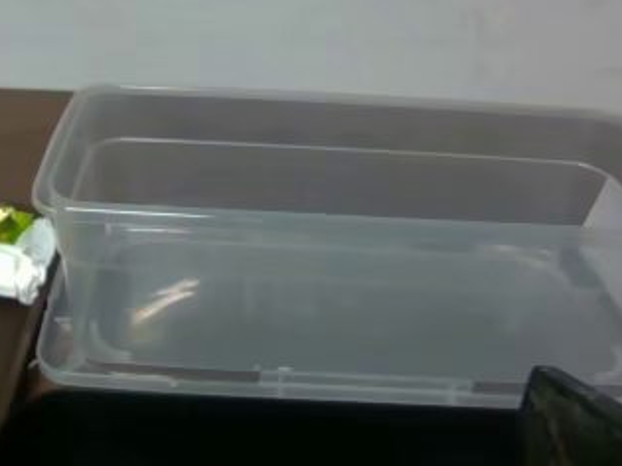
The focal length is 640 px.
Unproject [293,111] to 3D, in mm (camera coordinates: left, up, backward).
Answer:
(11, 69, -364)

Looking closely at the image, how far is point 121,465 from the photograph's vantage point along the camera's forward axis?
272mm

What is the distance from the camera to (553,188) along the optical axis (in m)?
0.410

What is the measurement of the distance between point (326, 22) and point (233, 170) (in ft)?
0.857

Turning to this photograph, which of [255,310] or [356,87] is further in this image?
[356,87]

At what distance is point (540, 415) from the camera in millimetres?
95

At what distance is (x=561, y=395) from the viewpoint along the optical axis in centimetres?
9.2

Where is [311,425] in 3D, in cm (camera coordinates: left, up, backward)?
(0.1, -8.2, -28.6)

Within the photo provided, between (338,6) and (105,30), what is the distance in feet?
0.690

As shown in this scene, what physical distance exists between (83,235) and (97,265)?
0.69 inches

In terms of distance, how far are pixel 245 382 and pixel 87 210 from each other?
111mm

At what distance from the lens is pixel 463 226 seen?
0.282 m

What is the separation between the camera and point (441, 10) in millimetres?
589

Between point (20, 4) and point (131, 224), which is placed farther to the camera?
point (20, 4)

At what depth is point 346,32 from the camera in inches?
23.07

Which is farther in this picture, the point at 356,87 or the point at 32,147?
the point at 356,87

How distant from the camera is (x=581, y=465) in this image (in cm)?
8.6
